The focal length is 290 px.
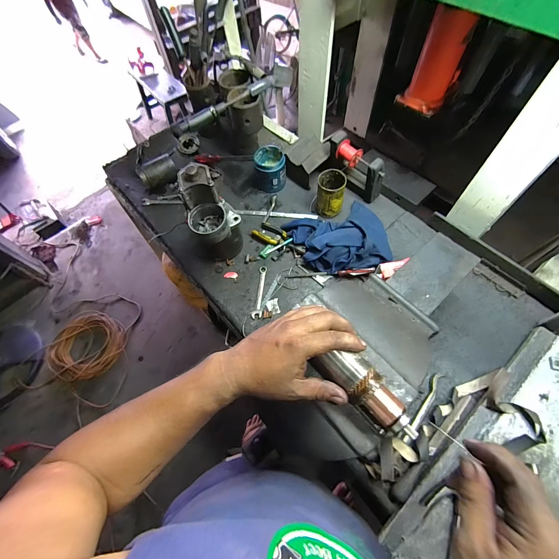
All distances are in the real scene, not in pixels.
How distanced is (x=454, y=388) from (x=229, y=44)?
109.2cm

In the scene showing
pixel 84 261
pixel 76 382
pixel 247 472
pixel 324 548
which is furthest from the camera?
pixel 84 261

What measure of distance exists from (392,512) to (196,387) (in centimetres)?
45.8

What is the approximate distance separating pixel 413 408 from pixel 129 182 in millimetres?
1030

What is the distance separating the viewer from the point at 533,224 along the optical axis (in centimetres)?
151.9

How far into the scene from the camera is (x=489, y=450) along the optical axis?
0.793 feet

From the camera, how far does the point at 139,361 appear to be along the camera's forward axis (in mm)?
1526

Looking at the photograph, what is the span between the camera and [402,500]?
51.5 cm

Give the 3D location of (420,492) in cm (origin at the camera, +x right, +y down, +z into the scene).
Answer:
(25.0, 37.9, 50.7)

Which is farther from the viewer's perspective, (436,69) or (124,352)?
(124,352)

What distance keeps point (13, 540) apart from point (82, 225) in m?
2.197

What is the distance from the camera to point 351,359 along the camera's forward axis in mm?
344

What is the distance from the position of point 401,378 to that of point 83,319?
5.848 feet

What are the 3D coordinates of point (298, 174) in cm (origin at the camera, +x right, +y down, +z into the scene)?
(5.7, -31.6, 86.3)

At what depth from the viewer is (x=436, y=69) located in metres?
0.752

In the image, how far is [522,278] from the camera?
0.693 meters

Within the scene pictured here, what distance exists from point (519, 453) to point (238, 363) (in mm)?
566

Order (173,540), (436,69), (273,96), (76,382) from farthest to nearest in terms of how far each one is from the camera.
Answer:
(273,96) > (76,382) > (436,69) > (173,540)

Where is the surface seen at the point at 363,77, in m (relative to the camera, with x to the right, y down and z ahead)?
(0.324, -0.781, 1.103)

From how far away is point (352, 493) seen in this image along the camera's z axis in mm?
1177

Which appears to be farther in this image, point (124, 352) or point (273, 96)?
point (273, 96)

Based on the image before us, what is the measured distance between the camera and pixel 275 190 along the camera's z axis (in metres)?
0.873

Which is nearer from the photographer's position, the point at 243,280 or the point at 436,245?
the point at 436,245
